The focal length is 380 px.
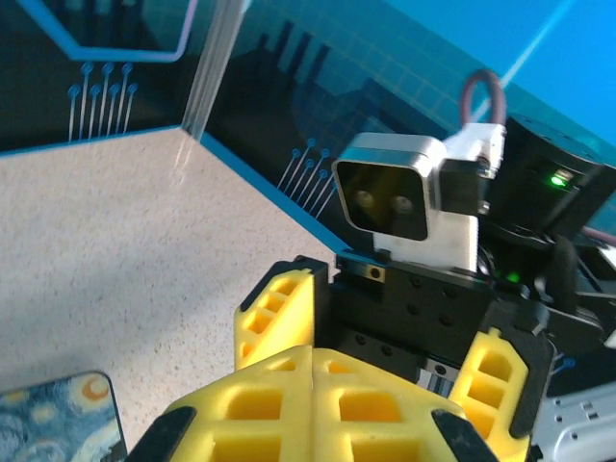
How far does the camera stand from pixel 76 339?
0.409m

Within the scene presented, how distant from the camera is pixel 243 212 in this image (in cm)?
71.1

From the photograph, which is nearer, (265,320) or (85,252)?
(265,320)

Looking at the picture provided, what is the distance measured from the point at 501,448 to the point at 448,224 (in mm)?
86

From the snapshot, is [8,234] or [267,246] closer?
[8,234]

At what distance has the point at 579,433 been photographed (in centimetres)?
35.3

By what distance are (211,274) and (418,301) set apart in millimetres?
434

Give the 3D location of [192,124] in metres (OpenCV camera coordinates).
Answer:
(-0.266, -0.243, 0.857)

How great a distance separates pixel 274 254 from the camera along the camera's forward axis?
66.3 centimetres

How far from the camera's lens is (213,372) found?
453mm

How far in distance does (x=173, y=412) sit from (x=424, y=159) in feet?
0.399

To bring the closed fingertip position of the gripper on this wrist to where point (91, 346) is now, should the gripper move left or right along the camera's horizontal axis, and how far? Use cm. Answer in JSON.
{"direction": "left", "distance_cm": 24.1}

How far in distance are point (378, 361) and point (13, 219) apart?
51.1 cm

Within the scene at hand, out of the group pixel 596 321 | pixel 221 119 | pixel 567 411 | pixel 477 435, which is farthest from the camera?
pixel 221 119

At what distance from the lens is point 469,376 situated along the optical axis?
13.1cm

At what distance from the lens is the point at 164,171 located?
692mm

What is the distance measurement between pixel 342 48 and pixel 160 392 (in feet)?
2.008

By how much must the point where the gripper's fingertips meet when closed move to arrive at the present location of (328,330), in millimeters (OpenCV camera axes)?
(11, 23, 120)

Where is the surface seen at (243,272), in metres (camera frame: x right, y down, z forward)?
(-0.102, 0.067, 0.596)

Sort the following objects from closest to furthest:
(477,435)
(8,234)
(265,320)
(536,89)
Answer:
(477,435) → (265,320) → (8,234) → (536,89)

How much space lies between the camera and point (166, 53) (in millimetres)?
705

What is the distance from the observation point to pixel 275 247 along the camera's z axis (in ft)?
2.225

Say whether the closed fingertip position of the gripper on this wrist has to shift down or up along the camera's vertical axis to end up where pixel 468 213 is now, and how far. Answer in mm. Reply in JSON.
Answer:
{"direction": "up", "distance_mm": 41}

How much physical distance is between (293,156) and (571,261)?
634 millimetres

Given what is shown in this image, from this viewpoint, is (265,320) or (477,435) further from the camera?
(265,320)

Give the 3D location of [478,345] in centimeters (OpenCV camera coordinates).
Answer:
(6.4, 4.3, 13.9)

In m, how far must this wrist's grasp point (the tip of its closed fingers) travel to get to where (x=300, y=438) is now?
0.038
